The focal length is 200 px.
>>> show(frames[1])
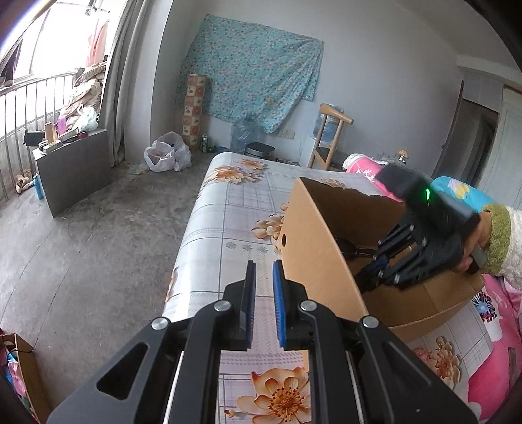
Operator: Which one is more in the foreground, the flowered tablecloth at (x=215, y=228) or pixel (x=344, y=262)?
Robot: Pixel (x=344, y=262) is nearer the lens.
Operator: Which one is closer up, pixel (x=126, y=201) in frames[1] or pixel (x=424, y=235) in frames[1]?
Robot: That would be pixel (x=424, y=235) in frames[1].
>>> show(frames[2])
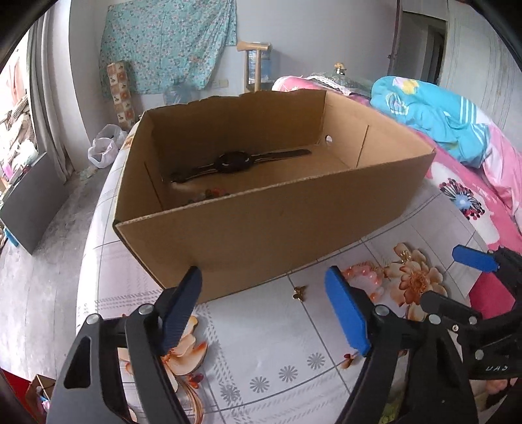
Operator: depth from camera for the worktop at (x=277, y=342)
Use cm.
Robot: About 14.5 cm.
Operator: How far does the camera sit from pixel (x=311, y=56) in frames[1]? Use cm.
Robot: About 147.0 cm from the camera.
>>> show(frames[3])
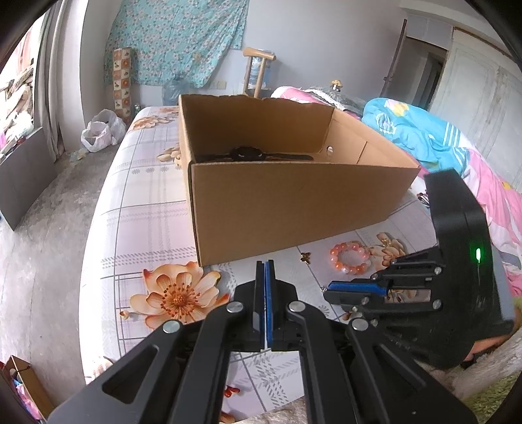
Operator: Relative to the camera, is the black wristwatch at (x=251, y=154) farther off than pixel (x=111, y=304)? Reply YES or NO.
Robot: YES.
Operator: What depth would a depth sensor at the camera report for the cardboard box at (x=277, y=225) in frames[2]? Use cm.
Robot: Somewhere near 12.1 cm.
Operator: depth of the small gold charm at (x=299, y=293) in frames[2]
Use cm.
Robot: Around 17.6 cm.
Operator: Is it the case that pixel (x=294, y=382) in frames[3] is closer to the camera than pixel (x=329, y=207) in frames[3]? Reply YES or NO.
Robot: YES.
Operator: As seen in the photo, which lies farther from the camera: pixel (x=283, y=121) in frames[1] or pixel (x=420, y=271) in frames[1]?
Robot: Pixel (x=283, y=121) in frames[1] is deeper.
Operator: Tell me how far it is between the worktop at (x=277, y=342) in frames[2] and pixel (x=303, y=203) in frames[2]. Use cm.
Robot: ~11.6 cm
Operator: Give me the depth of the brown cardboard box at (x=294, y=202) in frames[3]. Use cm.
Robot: Approximately 16.1 cm.
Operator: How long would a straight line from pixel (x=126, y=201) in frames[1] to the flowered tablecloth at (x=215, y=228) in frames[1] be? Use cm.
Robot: Estimated: 105.0 cm.
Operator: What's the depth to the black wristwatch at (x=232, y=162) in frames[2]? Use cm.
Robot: Around 28.8 cm.
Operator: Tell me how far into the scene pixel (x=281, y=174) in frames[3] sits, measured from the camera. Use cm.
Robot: I'd say 13.2 cm.
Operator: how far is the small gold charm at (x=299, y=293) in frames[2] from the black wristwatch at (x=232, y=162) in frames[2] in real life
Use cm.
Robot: Roughly 20.5 cm in a straight line.
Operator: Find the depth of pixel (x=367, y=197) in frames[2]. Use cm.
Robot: Looks like 14.3 cm.
